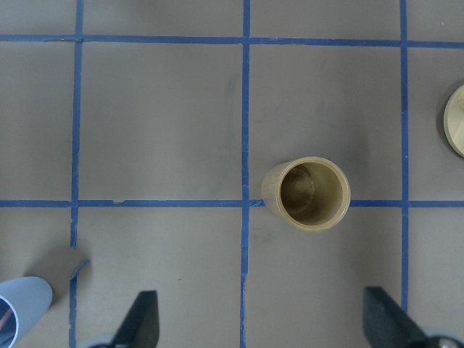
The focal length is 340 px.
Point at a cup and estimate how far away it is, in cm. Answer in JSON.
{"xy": [305, 190], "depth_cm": 48.2}
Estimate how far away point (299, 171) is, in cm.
47.9
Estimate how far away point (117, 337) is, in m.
0.110
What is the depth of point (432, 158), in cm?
50.3
